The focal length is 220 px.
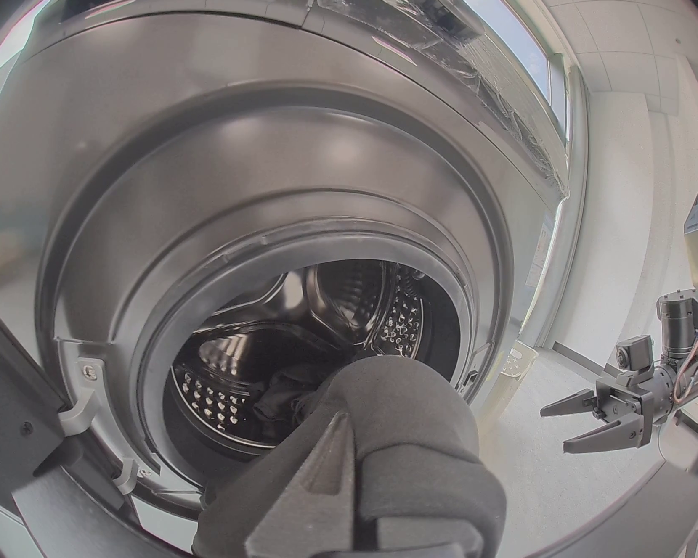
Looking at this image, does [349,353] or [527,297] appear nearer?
[527,297]

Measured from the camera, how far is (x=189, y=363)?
0.36 metres

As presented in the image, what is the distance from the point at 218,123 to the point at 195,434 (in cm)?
26.4

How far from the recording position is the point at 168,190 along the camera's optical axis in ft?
0.27

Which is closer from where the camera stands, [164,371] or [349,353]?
[164,371]

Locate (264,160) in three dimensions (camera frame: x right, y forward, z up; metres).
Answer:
(-0.041, 0.097, 0.058)

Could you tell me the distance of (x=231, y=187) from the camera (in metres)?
0.09

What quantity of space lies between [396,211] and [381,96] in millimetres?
69

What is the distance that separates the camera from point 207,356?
38.6 centimetres

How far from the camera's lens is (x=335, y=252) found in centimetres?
12.3

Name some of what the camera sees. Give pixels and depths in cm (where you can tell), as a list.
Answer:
- drum (292, 343): 44.5 cm
- garment (410, 444)

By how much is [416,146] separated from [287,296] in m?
0.36

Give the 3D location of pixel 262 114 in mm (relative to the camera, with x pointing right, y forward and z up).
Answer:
(-41, 87, 79)

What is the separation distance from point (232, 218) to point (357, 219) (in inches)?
2.66

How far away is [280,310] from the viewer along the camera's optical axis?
0.42 meters

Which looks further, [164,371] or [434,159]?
[434,159]

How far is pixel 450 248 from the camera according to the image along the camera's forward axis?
6.59 inches

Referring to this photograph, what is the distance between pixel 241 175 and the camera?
0.310 ft
